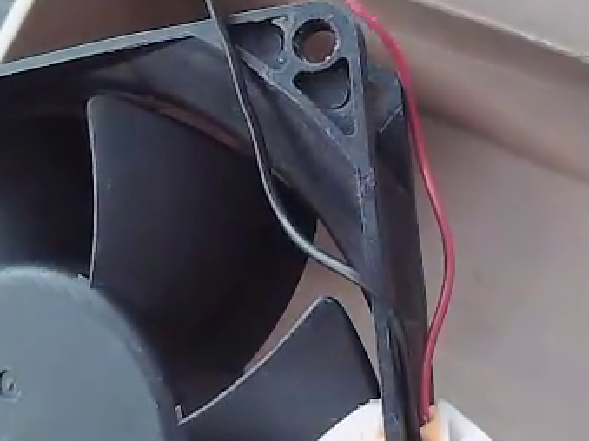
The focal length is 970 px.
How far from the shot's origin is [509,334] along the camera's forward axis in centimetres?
21.7

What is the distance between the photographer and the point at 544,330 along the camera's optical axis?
0.213 m

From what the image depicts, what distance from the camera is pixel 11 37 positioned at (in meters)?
0.196

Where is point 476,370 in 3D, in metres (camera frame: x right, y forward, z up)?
(0.042, 0.218, -0.035)

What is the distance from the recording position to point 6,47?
0.644ft

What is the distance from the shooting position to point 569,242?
21.4 centimetres

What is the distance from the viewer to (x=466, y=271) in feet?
0.734

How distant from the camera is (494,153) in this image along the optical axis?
0.740 ft

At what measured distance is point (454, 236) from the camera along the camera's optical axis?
8.92 inches

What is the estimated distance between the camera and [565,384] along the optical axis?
208 millimetres

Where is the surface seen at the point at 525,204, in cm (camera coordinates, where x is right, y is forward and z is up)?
(5.4, 22.0, 0.4)
